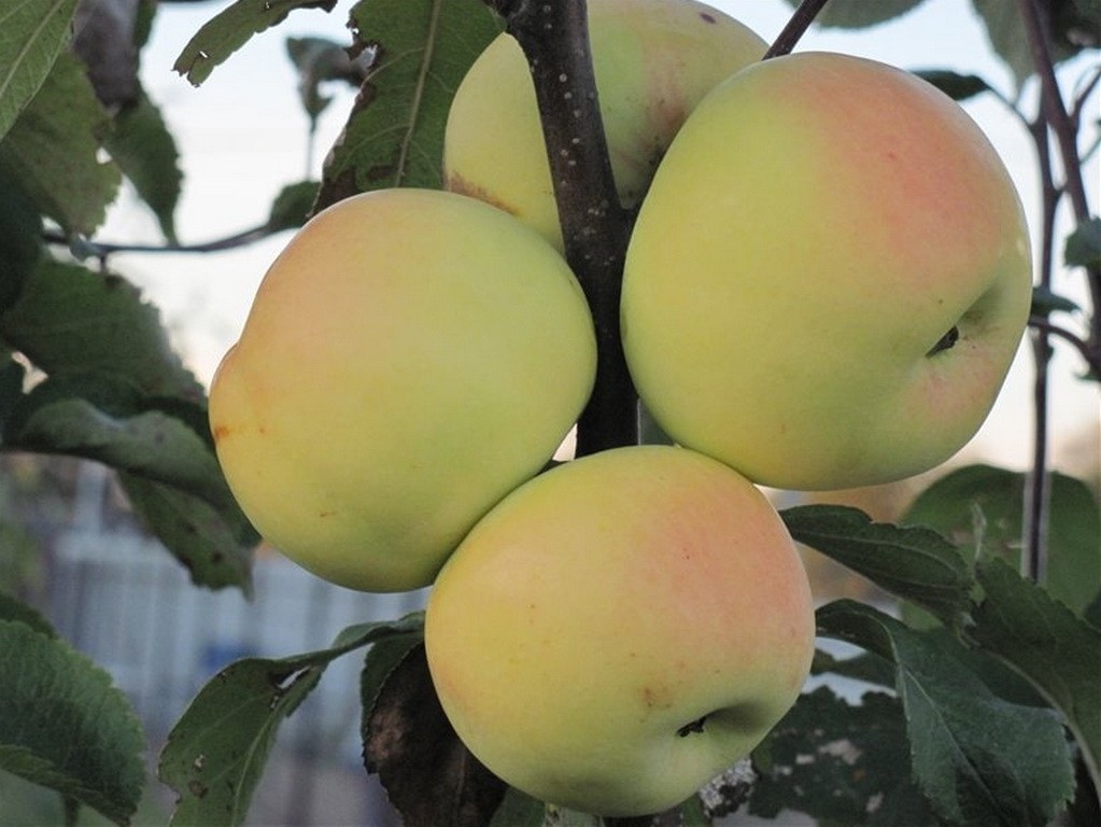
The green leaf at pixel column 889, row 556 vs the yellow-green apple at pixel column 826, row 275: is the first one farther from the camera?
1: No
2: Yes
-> 2: Yes
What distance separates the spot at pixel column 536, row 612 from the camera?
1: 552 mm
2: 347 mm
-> 2: 347 mm
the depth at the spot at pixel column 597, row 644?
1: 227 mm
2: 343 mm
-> 2: 343 mm
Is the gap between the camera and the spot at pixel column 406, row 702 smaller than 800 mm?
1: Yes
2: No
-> 1: Yes
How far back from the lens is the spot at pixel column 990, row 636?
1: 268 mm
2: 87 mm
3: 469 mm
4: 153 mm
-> 3: 469 mm
